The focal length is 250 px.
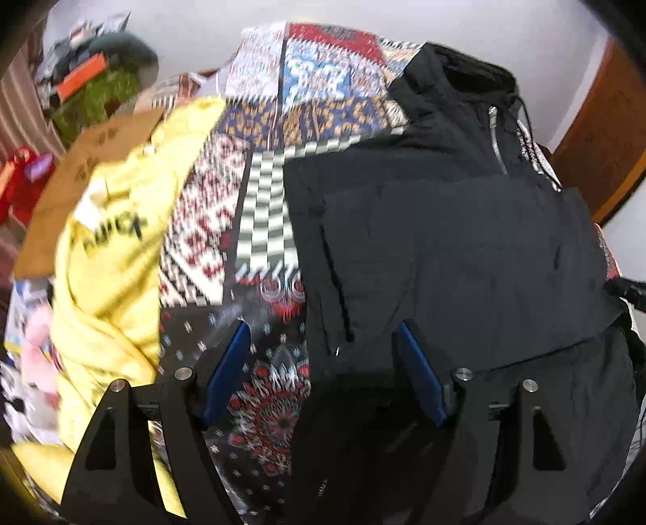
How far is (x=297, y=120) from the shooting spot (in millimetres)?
318

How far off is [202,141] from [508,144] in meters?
0.423

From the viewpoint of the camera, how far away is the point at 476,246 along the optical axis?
178 millimetres

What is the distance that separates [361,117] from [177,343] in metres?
0.340

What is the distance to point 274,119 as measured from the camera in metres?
0.356

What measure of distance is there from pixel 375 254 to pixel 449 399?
0.121m

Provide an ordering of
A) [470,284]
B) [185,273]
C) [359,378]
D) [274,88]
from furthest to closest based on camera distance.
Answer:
[274,88] > [185,273] > [470,284] > [359,378]

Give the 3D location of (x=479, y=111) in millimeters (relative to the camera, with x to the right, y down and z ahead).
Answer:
(210, -203, 242)

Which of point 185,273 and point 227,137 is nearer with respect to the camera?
point 185,273

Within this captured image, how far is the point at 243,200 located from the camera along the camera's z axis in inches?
9.71

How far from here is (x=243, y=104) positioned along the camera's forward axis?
356 mm

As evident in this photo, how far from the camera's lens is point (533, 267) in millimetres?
172

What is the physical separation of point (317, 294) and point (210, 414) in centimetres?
11.3

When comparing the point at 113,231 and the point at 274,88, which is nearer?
the point at 113,231

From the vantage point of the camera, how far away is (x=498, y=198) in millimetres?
204

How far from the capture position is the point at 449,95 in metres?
0.255

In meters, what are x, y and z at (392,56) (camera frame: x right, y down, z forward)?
(0.174, -0.521, 0.456)

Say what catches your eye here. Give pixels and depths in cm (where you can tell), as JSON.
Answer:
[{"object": "yellow garment", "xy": [117, 250], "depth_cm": 16.7}, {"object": "cardboard box", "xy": [84, 170]}]
